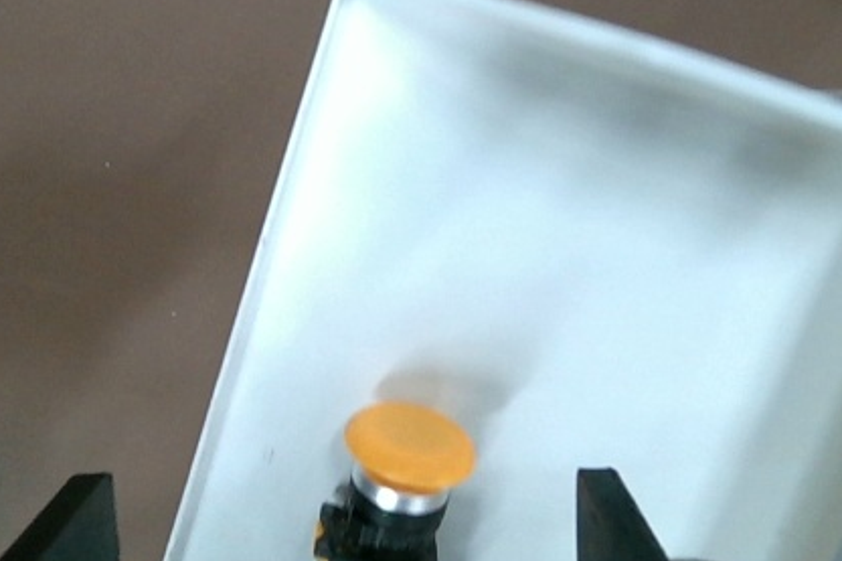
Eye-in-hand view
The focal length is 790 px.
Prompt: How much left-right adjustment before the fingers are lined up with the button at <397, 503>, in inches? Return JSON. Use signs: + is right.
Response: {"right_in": 0.4}

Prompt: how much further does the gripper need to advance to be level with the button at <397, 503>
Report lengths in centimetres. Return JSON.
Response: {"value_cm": 5.0}

